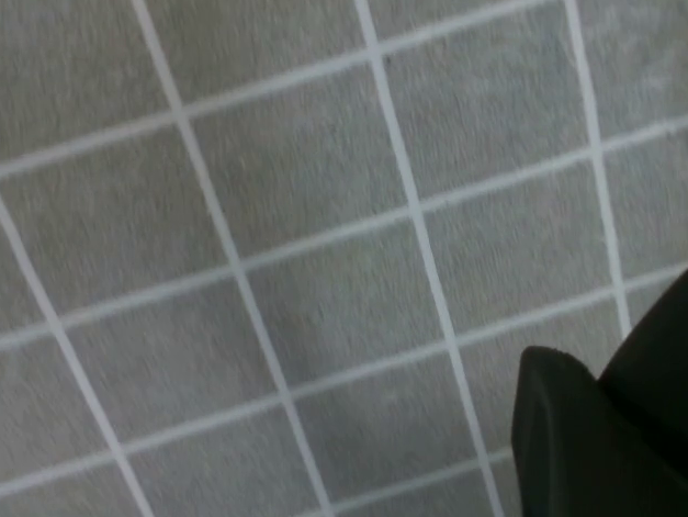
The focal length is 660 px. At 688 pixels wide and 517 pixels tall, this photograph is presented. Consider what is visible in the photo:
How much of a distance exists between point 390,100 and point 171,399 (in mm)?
95

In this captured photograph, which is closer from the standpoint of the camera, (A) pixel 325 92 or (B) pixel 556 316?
(A) pixel 325 92

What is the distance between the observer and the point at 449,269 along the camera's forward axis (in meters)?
0.173

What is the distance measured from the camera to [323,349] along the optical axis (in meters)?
0.176

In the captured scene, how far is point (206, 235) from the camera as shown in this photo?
165 millimetres

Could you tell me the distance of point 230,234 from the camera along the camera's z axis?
0.165 meters

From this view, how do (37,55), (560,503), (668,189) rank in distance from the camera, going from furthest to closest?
(668,189), (37,55), (560,503)

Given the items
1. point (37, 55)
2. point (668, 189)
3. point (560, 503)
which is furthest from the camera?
point (668, 189)

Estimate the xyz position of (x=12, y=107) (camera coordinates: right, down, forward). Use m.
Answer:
(-0.076, -0.035, 0.153)

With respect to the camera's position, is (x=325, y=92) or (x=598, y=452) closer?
(x=598, y=452)

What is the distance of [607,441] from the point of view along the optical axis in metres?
0.088

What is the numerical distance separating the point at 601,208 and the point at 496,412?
0.062 meters

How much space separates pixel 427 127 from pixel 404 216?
0.023 m

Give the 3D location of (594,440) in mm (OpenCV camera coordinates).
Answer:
(33, 24, 88)

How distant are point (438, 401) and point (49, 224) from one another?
0.361 feet

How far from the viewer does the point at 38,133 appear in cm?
15.5

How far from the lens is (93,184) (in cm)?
15.9

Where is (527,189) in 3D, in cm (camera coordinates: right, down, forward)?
(4.6, -1.8, 17.0)

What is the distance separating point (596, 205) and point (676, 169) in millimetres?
22

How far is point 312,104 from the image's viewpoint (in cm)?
15.9

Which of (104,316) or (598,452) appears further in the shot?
(104,316)

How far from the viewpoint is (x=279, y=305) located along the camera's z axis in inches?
6.76

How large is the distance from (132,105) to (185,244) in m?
0.035
